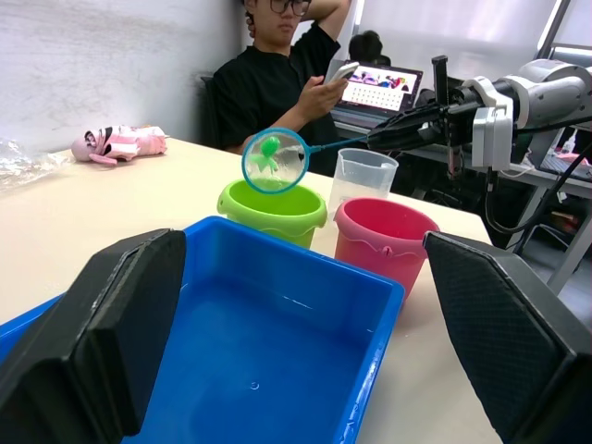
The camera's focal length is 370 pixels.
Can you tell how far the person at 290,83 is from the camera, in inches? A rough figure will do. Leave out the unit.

44

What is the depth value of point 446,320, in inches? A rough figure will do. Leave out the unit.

4

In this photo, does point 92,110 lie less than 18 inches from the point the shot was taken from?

No

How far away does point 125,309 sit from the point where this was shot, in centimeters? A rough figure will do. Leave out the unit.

6

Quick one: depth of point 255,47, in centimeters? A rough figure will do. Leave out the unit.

110

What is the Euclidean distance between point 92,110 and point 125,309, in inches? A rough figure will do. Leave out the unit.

33

